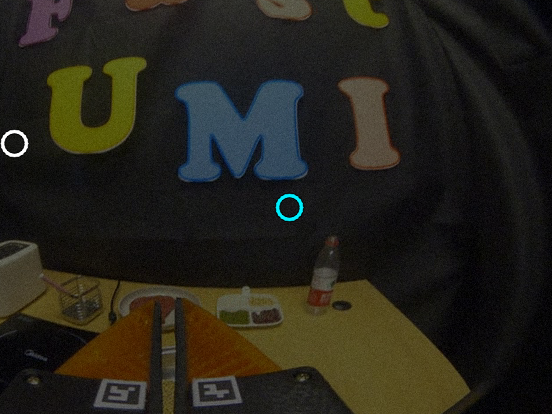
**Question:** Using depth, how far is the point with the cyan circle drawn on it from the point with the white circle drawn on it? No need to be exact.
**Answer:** roughly 89 cm

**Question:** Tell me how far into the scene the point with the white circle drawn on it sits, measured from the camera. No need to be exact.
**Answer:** Estimated at 59 cm.

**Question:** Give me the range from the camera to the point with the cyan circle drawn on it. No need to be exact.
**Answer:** Approximately 79 cm.

